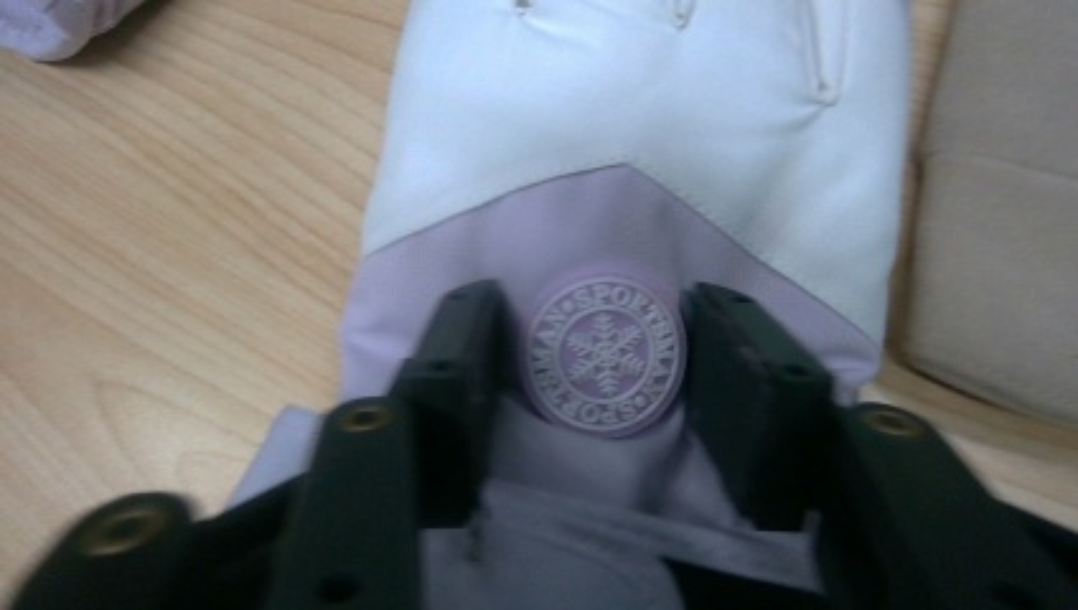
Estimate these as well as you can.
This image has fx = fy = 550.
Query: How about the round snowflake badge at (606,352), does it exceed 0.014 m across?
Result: Yes
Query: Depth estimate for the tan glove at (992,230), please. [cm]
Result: About 11.8 cm from the camera.
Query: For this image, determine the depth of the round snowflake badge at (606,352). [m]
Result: 0.088 m, roughly.
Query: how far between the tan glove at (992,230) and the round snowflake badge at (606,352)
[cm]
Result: Roughly 9.5 cm.
